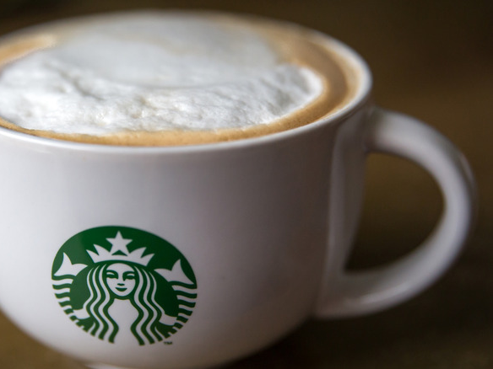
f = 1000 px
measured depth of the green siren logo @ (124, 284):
231mm
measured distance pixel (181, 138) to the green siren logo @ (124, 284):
36mm
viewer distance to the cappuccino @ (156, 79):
253mm
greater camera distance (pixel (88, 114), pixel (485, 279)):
pixel (485, 279)
